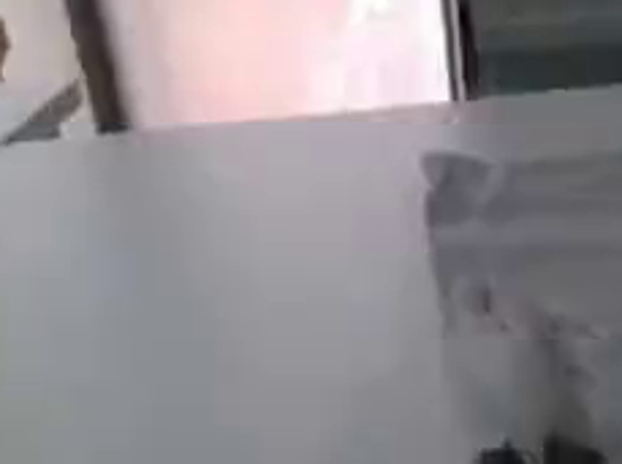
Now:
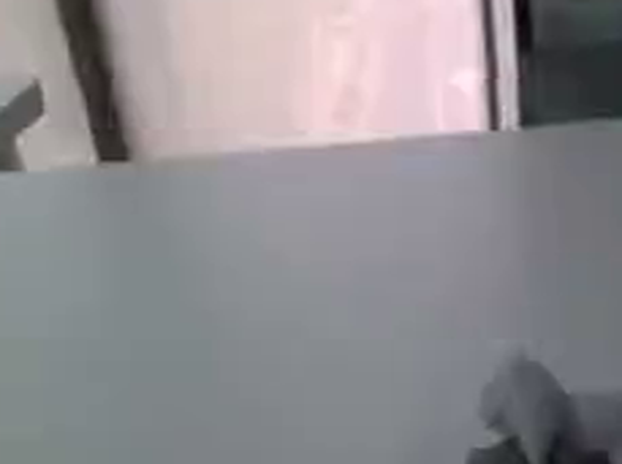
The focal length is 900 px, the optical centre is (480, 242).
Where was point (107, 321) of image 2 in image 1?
[148, 214]
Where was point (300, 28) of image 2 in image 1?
[286, 44]
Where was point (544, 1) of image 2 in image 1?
[488, 14]
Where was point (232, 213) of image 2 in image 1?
[227, 156]
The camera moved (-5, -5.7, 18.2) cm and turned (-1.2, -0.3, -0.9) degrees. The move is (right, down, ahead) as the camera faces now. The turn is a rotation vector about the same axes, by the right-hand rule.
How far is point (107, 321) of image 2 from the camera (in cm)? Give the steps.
In image 1: (148, 214)
Lens distortion: small
Corrected for the turn = (148, 214) rotated by (1.2, 0.3, 0.9) degrees = (154, 190)
Shift in y = 190 - 321 = -131 px
Pixels from centre = 190 - 242 = -52 px
Depth = (focal length × move down - pixels from centre × move ahead) / shift = (900 × (-5.7) - (-52) × 18.2) / (-131) = (-5130 - (-946.4)) / (-131) = -4183.6 / (-131) = 31.9 cm
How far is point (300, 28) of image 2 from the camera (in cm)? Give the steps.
In image 1: (286, 44)
Lens distortion: small
Corrected for the turn = (286, 44) rotated by (1.2, 0.3, 0.9) degrees = (293, 21)
Shift in x = 293 - 300 = -7 px, too small to triangulate
Depth by eye ≈ 156.8 cm
